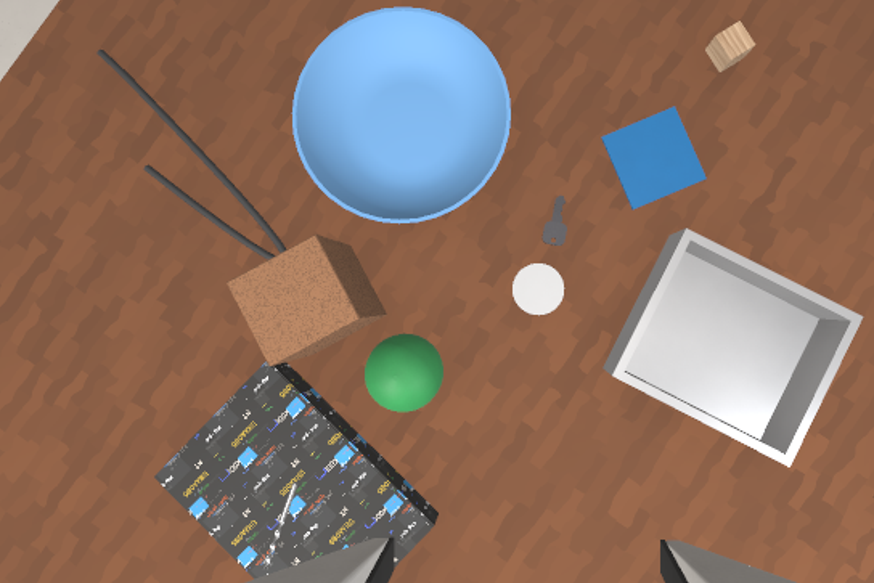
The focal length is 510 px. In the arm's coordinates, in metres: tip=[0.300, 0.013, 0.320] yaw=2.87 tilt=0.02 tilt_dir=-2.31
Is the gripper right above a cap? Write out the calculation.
Cap: at (539, 289)
Spot straight below the gripper: (521, 378)
Error right in the picture ≈ 0.014 m
Error up in the picture ≈ 0.069 m
Picture right, in the arm's axes = (cos(yaw), sin(yaw)) = (cos(2.87), sin(2.87)) = (-0.963, 0.268)
Picture up, in the arm's axes = (-sin(yaw), cos(yaw)) = (-0.268, -0.963)
Move = error right * picture right + error up * picture up = 0.014 * (-0.963, 0.268) + 0.069 * (-0.268, -0.963) = (-0.032, -0.063) m
New position = tip + move = (0.300, 0.013) + (-0.032, -0.063) = (0.268, -0.050) m
Length of the move = sqrt((-0.032)^2 + (-0.063)^2) = 0.071 m
Lined up (within 0.02 m)? 0.071 >= 0.02, so no
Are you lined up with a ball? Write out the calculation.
Ball: at (404, 373)
Spot straight below the gripper: (521, 378)
Error right in the picture ≈ -0.081 m
Error up in the picture ≈ 0.012 m
Picture right, in the arm's axes = (cos(yaw), sin(yaw)) = (cos(2.87), sin(2.87)) = (-0.963, 0.268)
Picture up, in the arm's axes = (-sin(yaw), cos(yaw)) = (-0.268, -0.963)
Move = error right * picture right + error up * picture up = -0.081 * (-0.963, 0.268) + 0.012 * (-0.268, -0.963) = (0.075, -0.033) m
New position = tip + move = (0.300, 0.013) + (0.075, -0.033) = (0.375, -0.020) m
Length of the move = sqrt(0.075^2 + (-0.033)^2) = 0.082 m
Lined up (within 0.02 m)? 0.082 >= 0.02, so no
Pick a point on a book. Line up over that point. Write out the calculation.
Book: at (277, 453)
Spot straight below the gripper: (521, 378)
Error right in the picture ≈ -0.183 m
Error up in the picture ≈ -0.052 m
Picture right, in the arm's axes = (cos(yaw), sin(yaw)) = (cos(2.87), sin(2.87)) = (-0.963, 0.268)
Picture up, in the arm's axes = (-sin(yaw), cos(yaw)) = (-0.268, -0.963)
Move = error right * picture right + error up * picture up = -0.183 * (-0.963, 0.268) + (-0.052) * (-0.268, -0.963) = (0.190, 0.001) m
New position = tip + move = (0.300, 0.013) + (0.190, 0.001) = (0.490, 0.014) m
Length of the move = sqrt(0.190^2 + 0.001^2) = 0.190 m
Lined up to begin with (within 0.02 m)? 0.190 >= 0.02, so no
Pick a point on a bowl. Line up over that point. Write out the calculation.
Bowl: at (400, 114)
Spot straight below the gripper: (521, 378)
Error right in the picture ≈ -0.096 m
Error up in the picture ≈ 0.210 m
Picture right, in the arm's axes = (cos(yaw), sin(yaw)) = (cos(2.87), sin(2.87)) = (-0.963, 0.268)
Picture up, in the arm's axes = (-sin(yaw), cos(yaw)) = (-0.268, -0.963)
Move = error right * picture right + error up * picture up = -0.096 * (-0.963, 0.268) + 0.210 * (-0.268, -0.963) = (0.036, -0.228) m
New position = tip + move = (0.300, 0.013) + (0.036, -0.228) = (0.336, -0.215) m
Length of the move = sqrt(0.036^2 + (-0.228)^2) = 0.231 m
Lined up to begin with (within 0.02 m)? 0.231 >= 0.02, so no
